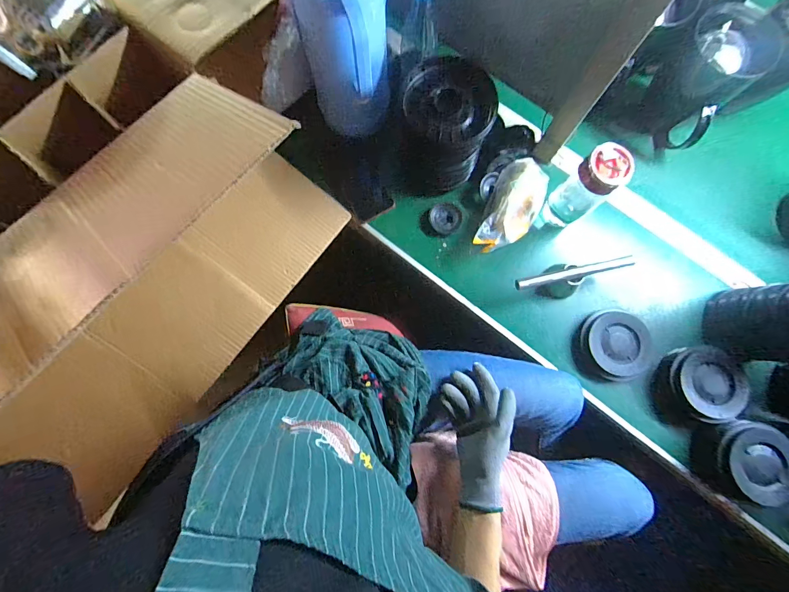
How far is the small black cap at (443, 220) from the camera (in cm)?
68.2
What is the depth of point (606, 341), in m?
0.632
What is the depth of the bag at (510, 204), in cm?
65.8
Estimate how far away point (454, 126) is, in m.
0.554
